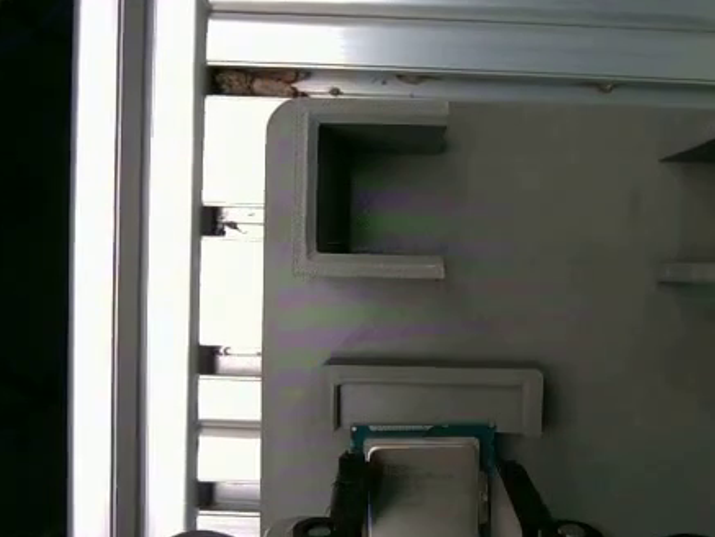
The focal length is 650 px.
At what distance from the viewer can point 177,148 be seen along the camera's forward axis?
0.620 feet

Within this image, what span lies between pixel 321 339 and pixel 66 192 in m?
0.985

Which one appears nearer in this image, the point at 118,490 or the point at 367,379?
the point at 367,379

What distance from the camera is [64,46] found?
3.418 feet

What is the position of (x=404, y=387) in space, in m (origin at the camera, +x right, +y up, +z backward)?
(0.013, -0.031, -0.169)

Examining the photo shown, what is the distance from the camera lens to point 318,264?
0.460 ft

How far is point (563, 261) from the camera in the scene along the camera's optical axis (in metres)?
0.174

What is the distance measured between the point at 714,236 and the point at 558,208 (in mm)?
44

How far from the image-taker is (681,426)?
0.173m

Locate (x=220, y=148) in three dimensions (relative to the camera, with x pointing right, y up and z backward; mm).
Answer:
(-39, 34, -188)

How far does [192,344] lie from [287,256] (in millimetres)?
39

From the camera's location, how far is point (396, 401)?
169 mm

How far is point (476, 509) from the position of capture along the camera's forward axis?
16.4 centimetres

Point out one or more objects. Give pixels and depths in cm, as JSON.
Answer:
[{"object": "cpu", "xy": [422, 508], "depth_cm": 16.5}, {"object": "grey fixture tray", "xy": [607, 365], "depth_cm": 17.4}, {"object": "raised ledge", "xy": [436, 397], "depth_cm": 16.8}, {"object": "square pocket", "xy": [378, 194], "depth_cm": 17.8}]

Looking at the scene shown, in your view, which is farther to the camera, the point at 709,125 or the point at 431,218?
the point at 431,218

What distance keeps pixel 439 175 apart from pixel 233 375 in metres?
0.082

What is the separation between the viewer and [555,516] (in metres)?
0.176

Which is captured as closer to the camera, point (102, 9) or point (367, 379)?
point (367, 379)
